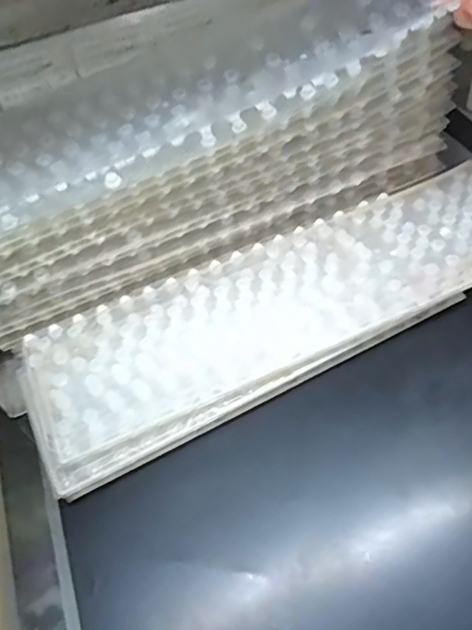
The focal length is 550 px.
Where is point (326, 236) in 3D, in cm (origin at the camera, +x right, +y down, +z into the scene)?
(7.5, -6.5, 45.3)

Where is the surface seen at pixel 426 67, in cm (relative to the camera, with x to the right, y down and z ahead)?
(14.6, -18.9, 42.2)

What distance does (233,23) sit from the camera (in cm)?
42.0

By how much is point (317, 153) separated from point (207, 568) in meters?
0.306

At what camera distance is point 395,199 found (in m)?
0.471

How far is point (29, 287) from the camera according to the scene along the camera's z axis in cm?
40.7

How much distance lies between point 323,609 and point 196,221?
11.03 inches

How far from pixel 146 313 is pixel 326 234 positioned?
16.0 centimetres

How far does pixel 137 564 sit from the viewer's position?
1.100ft

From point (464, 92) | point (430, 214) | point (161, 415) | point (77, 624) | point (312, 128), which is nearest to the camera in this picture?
point (77, 624)

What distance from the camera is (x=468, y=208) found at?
0.452 meters

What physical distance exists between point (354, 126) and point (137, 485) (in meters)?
0.311

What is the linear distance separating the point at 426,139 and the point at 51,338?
352 mm

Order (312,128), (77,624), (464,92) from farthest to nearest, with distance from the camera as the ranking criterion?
1. (464,92)
2. (312,128)
3. (77,624)

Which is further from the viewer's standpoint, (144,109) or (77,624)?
(144,109)

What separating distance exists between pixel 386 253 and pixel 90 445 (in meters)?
0.264

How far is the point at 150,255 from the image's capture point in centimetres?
43.2

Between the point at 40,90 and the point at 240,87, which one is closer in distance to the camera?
the point at 240,87

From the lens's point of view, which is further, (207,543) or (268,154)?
(268,154)

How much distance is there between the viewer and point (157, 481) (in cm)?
36.4

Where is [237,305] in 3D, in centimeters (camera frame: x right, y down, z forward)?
(0.1, -0.7, 41.8)

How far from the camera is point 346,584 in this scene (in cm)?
30.7

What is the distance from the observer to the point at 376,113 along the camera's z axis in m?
0.433
